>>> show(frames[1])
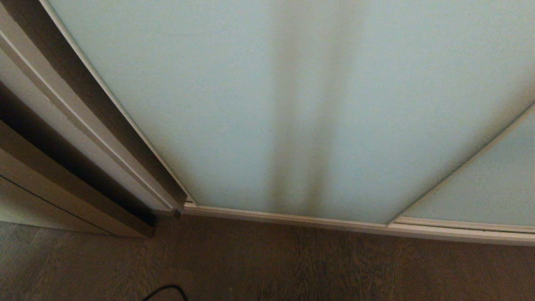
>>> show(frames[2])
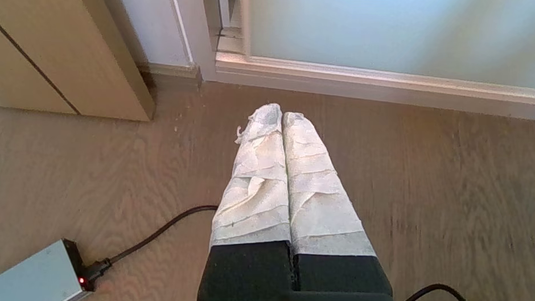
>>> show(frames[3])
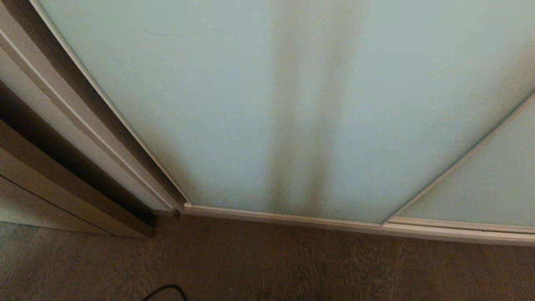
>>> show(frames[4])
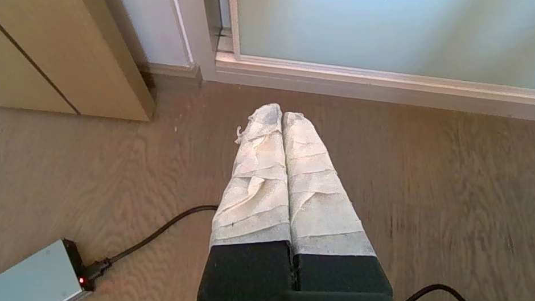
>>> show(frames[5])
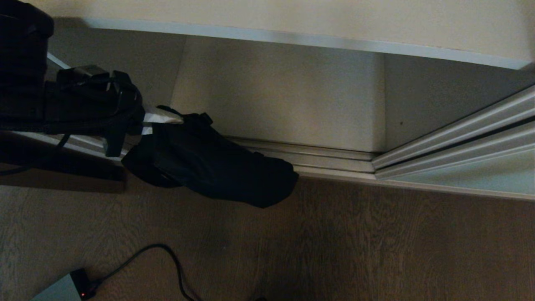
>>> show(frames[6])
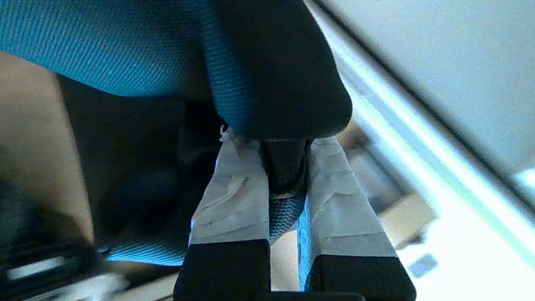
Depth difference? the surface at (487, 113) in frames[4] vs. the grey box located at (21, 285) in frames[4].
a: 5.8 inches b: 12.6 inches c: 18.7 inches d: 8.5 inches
d
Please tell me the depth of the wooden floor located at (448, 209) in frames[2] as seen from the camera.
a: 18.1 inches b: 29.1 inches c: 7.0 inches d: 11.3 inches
b
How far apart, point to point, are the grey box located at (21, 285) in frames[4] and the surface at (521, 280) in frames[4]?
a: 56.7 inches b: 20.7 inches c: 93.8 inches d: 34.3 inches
d
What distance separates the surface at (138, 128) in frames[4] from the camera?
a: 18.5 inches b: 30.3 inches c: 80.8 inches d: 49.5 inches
b
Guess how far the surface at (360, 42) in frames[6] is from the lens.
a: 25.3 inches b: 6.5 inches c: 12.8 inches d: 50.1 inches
a
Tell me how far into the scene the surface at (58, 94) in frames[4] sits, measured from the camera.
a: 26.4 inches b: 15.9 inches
a
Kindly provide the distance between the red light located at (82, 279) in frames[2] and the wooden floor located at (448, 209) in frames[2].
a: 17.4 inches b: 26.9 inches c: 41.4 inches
b
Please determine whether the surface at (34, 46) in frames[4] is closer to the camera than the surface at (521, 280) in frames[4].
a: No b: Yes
b
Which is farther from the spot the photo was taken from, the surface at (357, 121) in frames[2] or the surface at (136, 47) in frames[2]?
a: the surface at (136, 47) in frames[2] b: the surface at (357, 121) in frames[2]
b
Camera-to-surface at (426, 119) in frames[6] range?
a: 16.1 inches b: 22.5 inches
b
